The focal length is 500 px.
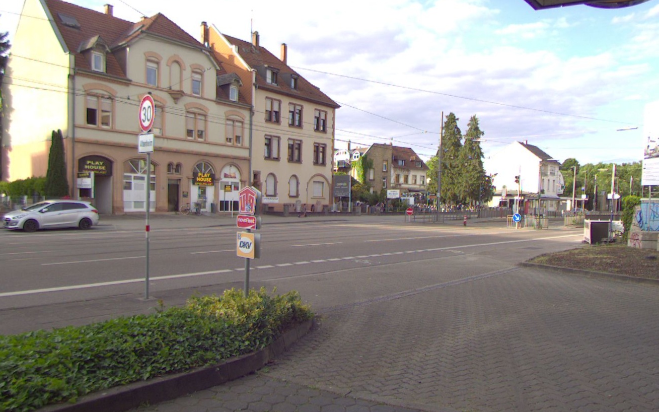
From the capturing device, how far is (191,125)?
1570 inches

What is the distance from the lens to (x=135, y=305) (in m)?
7.56

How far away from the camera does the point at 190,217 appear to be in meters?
33.4

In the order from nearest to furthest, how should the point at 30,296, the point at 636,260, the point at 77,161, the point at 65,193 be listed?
the point at 30,296, the point at 636,260, the point at 65,193, the point at 77,161

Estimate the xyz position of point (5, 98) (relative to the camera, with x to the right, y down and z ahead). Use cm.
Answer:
(-2554, -814, 3848)

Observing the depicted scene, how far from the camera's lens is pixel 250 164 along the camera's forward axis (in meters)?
44.9

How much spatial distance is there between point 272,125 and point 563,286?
1544 inches

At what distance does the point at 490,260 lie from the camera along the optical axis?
599 inches

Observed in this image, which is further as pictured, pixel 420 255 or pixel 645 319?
pixel 420 255

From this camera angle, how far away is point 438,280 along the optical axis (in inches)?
432

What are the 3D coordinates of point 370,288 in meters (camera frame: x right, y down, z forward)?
(0.83, 1.61, 10.01)

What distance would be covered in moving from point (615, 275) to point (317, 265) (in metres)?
7.02

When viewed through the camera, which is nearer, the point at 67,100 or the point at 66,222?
the point at 66,222

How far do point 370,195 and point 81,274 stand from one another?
179ft

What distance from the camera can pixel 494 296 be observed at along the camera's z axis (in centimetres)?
894

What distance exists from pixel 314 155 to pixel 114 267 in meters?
41.3

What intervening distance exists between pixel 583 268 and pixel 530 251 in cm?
577

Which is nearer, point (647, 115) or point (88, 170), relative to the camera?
point (647, 115)

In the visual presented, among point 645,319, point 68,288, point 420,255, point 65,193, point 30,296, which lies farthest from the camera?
point 65,193

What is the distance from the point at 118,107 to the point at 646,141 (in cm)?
3140

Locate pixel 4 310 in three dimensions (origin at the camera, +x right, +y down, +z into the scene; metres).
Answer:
(-4.64, 1.43, 6.88)

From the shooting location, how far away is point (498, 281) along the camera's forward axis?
10.7 metres

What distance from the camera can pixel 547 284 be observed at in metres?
10.2
